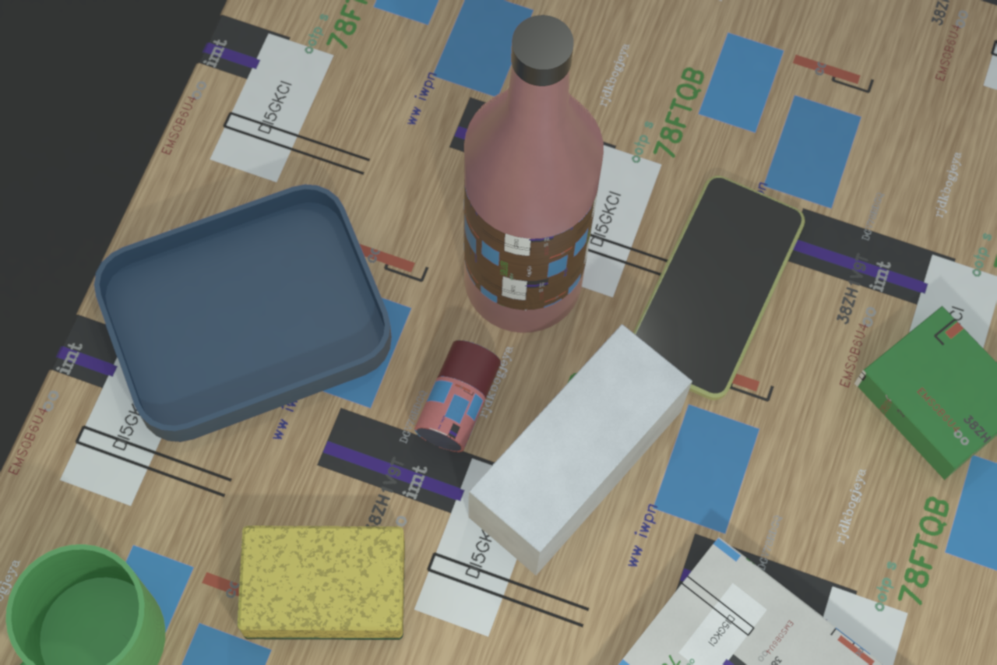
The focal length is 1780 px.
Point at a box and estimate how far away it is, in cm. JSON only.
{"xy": [937, 391], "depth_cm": 109.2}
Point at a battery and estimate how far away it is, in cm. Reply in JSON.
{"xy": [458, 395], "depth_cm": 108.0}
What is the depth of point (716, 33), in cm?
120.8
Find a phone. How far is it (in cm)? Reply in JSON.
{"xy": [719, 283], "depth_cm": 113.5}
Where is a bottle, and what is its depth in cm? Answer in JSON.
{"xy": [530, 187], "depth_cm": 94.3}
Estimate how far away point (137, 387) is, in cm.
110.9
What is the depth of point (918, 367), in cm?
109.7
